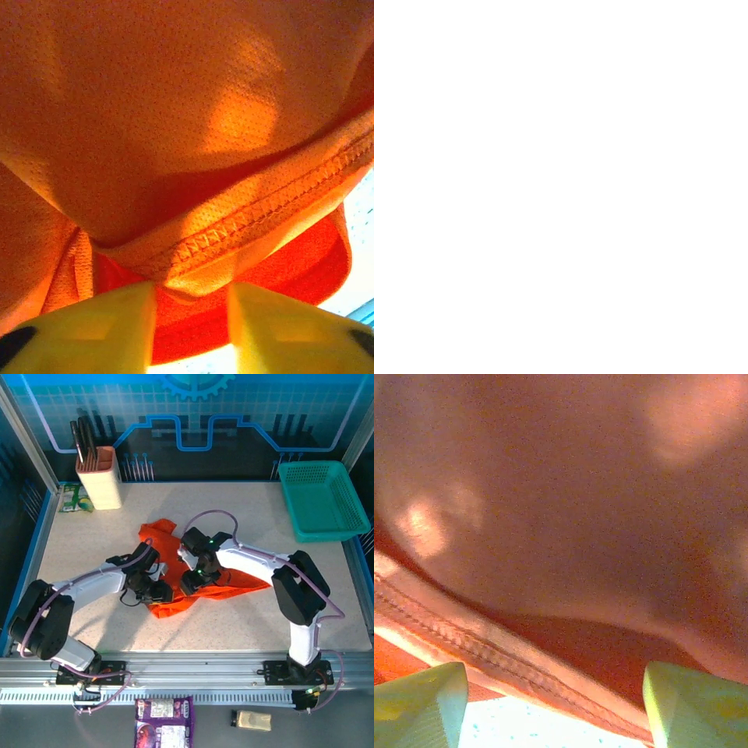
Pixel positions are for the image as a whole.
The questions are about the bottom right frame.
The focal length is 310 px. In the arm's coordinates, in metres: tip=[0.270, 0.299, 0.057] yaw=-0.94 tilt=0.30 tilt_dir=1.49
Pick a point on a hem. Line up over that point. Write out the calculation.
Hem: at (417, 608)
Spot straight below the gripper: (560, 661)
Offset right in the picture ≈ -0.050 m
Offset up in the picture ≈ 0.016 m
Picture right, in the arm's axes = (cos(yaw), sin(yaw)) = (cos(-0.94), sin(-0.94)) = (0.590, -0.808)
Picture up, in the arm's axes = (-sin(yaw), cos(yaw)) = (0.808, 0.590)
Move = offset right * picture right + offset up * picture up = -0.050 * (0.590, -0.808) + 0.016 * (0.808, 0.590) = (-0.017, 0.050) m
Goal = tip + move = (0.270, 0.299) + (-0.017, 0.050) = (0.253, 0.349) m
Length of the move = sqrt((-0.017)^2 + 0.050^2) = 0.053 m
Lined up already (within 0.02 m)? 0.053 >= 0.02, so no
